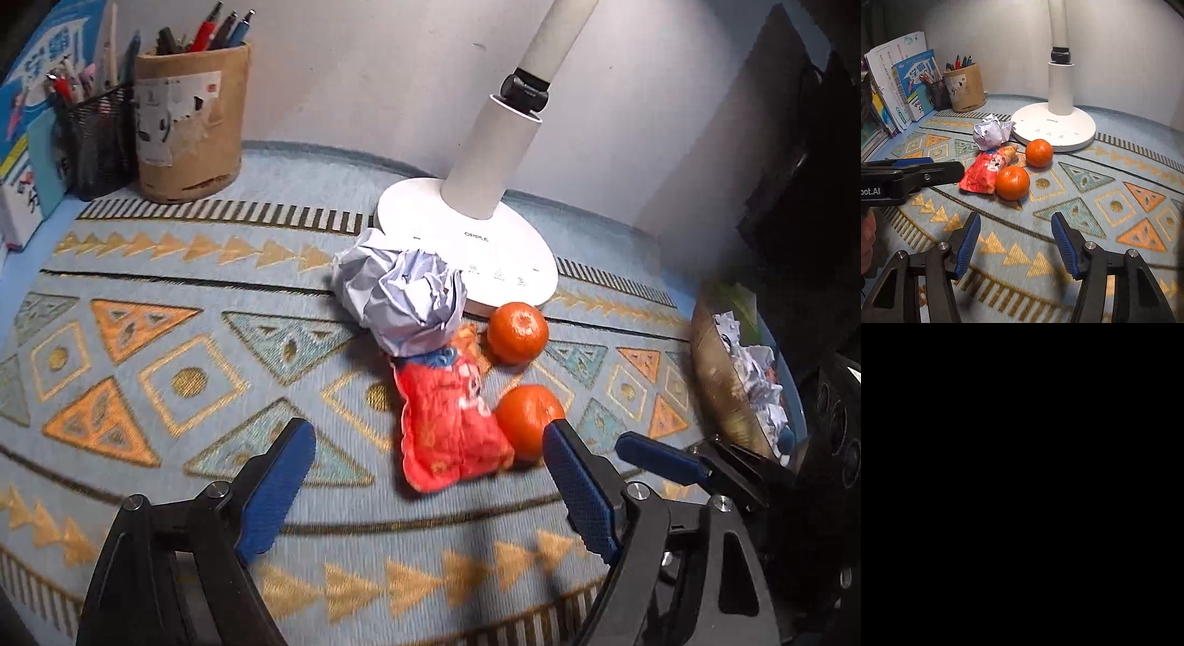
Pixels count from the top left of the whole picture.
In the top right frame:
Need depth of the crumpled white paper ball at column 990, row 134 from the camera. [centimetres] ~19.6cm
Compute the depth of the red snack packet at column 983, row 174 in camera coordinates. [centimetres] ~17.9cm
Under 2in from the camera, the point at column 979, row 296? No
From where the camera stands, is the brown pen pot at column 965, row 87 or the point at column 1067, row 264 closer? The point at column 1067, row 264
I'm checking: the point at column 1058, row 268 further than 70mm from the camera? Yes
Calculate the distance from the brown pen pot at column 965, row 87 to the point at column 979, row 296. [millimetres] ~392mm
